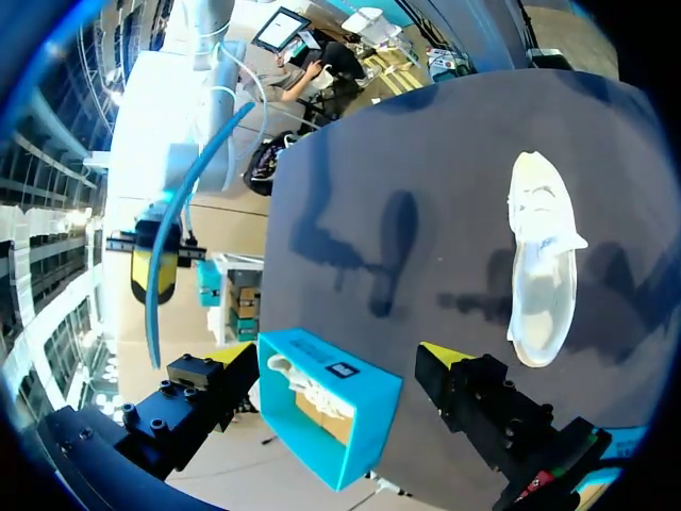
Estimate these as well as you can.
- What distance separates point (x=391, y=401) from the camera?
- 37.3 cm
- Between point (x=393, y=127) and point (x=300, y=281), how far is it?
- 49.7 cm
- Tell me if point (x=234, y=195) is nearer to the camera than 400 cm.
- Yes
